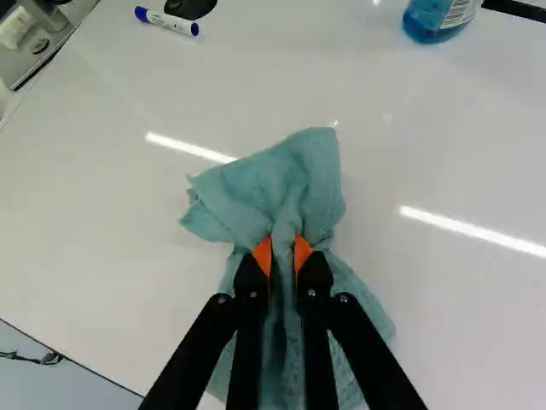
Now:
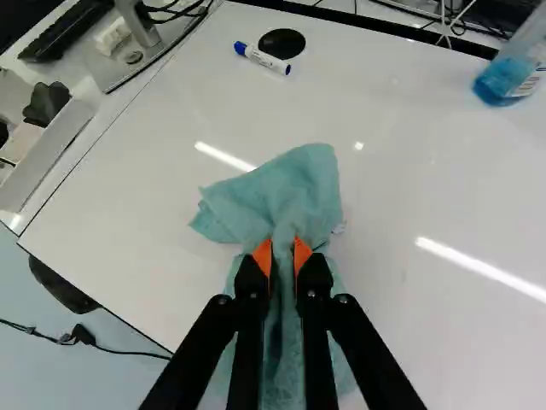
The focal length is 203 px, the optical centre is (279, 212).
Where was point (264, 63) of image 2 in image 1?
[168, 26]
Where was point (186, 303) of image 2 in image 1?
[87, 310]
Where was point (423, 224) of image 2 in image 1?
[350, 184]
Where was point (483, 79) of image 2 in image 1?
[411, 13]
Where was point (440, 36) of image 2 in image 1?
out of view
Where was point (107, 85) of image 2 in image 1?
[13, 80]
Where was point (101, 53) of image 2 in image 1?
[5, 47]
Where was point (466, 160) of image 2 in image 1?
[396, 107]
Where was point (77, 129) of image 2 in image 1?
out of view
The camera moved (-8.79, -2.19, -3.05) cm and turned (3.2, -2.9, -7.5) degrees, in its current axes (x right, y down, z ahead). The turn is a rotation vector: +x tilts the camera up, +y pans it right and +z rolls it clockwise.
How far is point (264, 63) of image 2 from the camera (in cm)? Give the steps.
Match in image 1: (168, 26)
Lens distortion: small
With the camera's turn undone = (168, 26) rotated by (-3.2, 2.9, 7.5) degrees = (208, 38)
Parallax in x = 208 - 264 = -56 px
Pixels from centre = 208 - 279 = -71 px
Depth = (focal length * move right - pixels from centre * move ahead) / parallax = (203 * (-8.79) - (-71) * (-3.05)) / (-56) = (-1784.37 - 216.55) / (-56) = -2000.92 / (-56) = 35.7 cm
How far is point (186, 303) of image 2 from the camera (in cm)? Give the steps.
Match in image 1: (87, 310)
Lens distortion: small
With the camera's turn undone = (87, 310) rotated by (-3.2, 2.9, 7.5) degrees = (90, 294)
Parallax in x = 90 - 186 = -96 px
Pixels from centre = 90 - 279 = -189 px
Depth = (focal length * move right - pixels from centre * move ahead) / parallax = (203 * (-8.79) - (-189) * (-3.05)) / (-96) = (-1784.37 - 576.45) / (-96) = -2360.82 / (-96) = 24.6 cm
